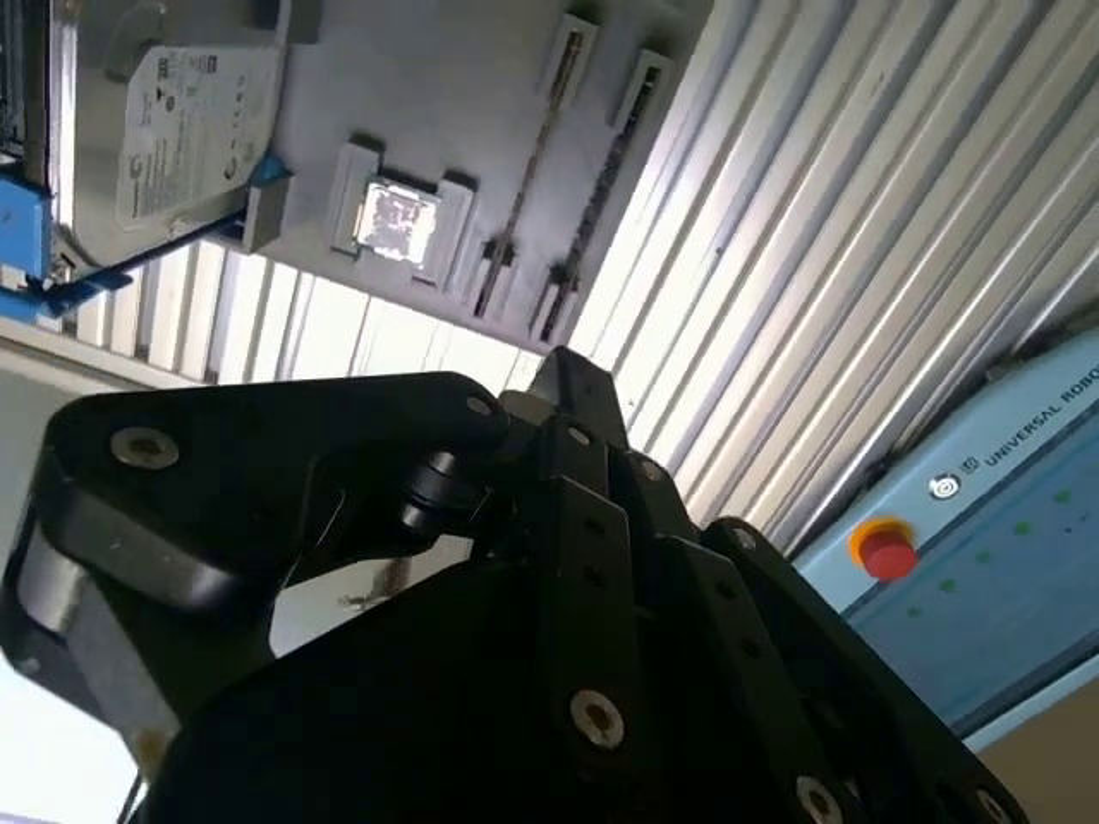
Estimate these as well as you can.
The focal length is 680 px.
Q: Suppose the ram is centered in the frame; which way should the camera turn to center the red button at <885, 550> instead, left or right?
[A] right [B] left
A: [A] right
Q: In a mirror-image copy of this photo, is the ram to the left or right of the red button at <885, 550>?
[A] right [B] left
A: [A] right
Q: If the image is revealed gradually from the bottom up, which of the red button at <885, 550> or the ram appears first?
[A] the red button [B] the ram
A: [A] the red button
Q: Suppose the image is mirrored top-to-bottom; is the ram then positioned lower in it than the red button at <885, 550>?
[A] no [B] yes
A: [B] yes
